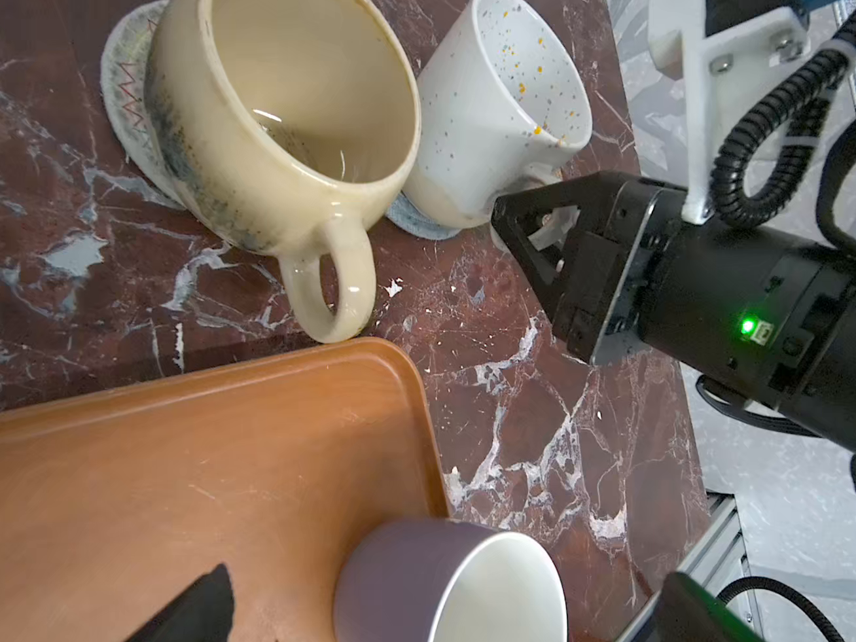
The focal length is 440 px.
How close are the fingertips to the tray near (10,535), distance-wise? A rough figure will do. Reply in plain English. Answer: Measured from the fingertips, the tray near (10,535) is 17 centimetres away.
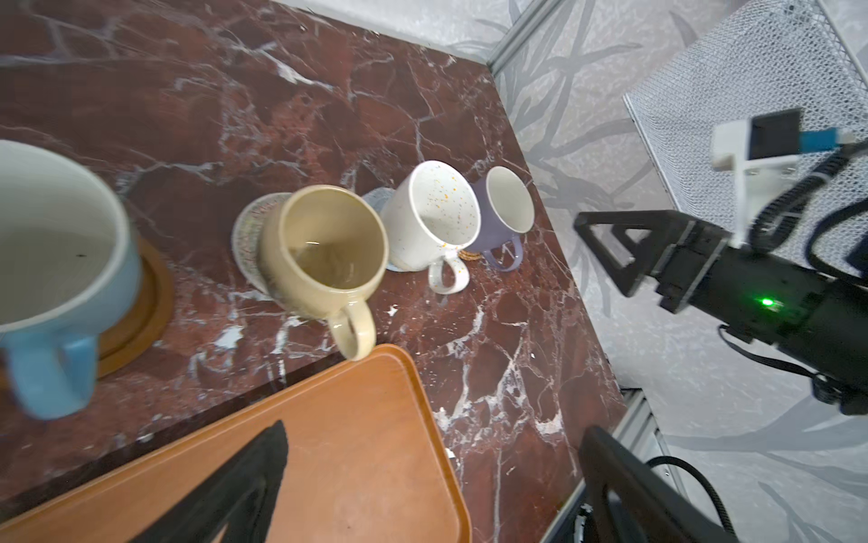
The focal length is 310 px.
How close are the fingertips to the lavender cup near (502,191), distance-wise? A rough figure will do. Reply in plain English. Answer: Measured from the fingertips, the lavender cup near (502,191) is 38 centimetres away.
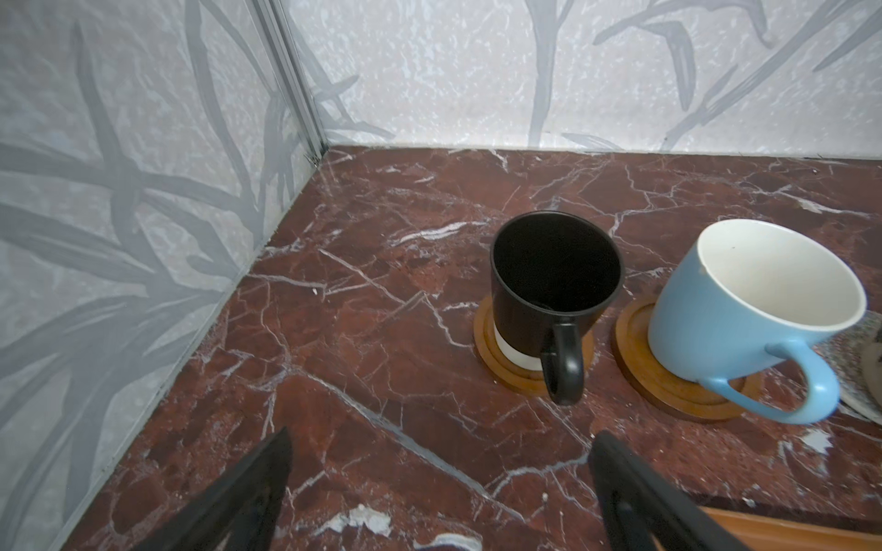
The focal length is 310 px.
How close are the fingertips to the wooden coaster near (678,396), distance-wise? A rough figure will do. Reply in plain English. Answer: Measured from the fingertips, the wooden coaster near (678,396) is 25 centimetres away.
